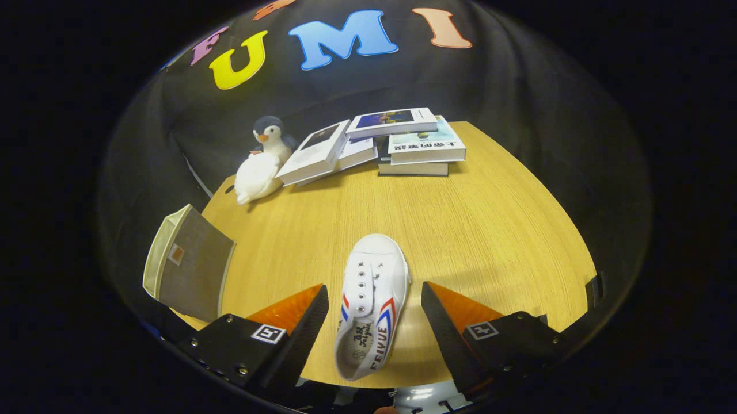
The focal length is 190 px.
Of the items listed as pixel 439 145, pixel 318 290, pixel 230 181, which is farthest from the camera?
pixel 230 181

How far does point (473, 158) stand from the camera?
15.86 inches

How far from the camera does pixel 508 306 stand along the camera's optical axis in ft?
0.590

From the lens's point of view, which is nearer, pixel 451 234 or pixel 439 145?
pixel 451 234

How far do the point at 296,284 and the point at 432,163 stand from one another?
380 mm

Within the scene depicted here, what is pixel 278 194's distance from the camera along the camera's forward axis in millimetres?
485

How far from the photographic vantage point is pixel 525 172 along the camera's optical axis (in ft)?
1.098

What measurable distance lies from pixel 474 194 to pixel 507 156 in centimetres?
21.1

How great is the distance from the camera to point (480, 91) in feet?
1.585

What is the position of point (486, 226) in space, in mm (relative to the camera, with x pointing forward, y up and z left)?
(278, -23, -188)

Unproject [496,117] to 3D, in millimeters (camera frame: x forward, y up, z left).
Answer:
(555, 461, -504)

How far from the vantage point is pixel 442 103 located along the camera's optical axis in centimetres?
56.4

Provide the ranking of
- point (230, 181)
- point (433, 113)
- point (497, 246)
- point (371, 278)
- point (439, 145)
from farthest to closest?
point (230, 181), point (433, 113), point (439, 145), point (497, 246), point (371, 278)

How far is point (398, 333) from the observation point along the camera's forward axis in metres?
0.202

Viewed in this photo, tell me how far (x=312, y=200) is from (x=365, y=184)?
134mm

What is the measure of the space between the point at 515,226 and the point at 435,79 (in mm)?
625

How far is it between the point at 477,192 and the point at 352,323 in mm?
336

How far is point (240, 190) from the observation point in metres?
0.439

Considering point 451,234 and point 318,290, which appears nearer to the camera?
point 318,290

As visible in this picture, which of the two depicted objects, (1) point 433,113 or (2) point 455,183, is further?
(1) point 433,113

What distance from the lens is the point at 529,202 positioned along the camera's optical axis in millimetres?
283

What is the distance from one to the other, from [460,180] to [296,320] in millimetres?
390

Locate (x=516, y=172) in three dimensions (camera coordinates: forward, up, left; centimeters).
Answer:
(34.1, 11.2, -33.4)
